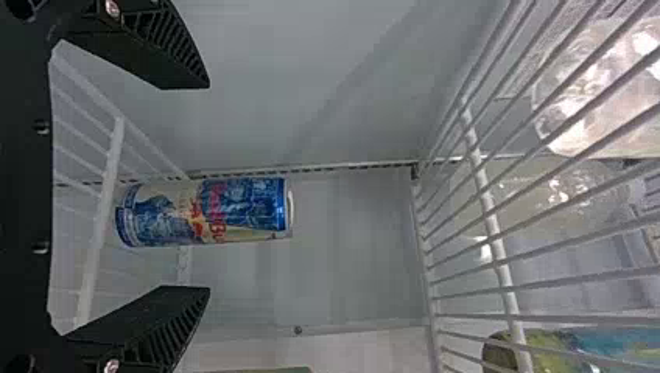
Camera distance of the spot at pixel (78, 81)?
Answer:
22.6 cm
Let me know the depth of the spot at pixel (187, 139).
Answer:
33.5 cm
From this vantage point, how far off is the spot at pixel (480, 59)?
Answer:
23.5 cm
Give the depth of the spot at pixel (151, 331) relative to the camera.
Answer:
12.5 cm
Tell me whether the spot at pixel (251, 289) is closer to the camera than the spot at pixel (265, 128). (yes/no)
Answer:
No
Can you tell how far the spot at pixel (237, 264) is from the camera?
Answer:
41.4 cm
